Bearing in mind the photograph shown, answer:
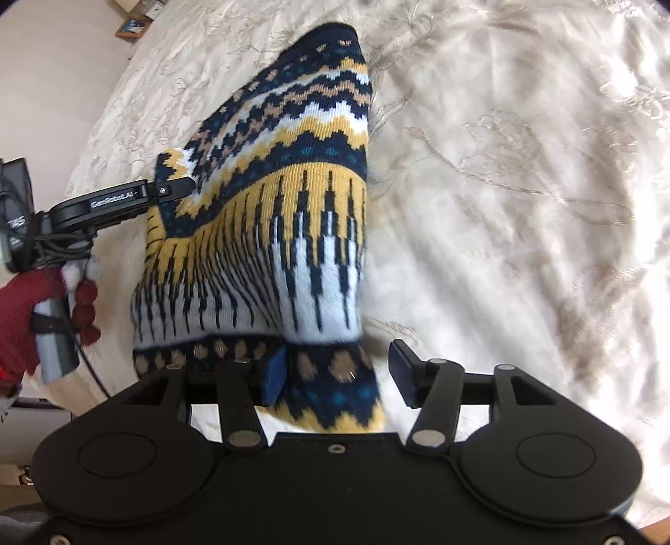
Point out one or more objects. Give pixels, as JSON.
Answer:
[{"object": "sweater", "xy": [285, 218]}]

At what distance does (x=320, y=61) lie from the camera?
184 mm

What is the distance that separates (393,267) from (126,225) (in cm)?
38.4

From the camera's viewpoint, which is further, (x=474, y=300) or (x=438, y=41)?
(x=438, y=41)

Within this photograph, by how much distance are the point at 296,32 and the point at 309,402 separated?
0.35 m

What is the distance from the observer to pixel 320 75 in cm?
18.0

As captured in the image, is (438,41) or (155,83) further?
(155,83)

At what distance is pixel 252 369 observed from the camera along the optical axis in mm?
91

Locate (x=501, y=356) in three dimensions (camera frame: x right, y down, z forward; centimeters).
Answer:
(8.2, 4.2, 13.8)

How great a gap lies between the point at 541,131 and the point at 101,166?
715 mm

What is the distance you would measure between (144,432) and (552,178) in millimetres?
194

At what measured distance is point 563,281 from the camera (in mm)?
124

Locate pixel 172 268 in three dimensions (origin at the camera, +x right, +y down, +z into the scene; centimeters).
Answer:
(-12.4, -0.4, 20.8)

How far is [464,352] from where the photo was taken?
148 mm

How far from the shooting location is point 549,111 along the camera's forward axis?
0.439ft

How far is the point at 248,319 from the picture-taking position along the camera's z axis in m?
0.17

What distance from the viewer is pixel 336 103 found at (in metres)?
0.17
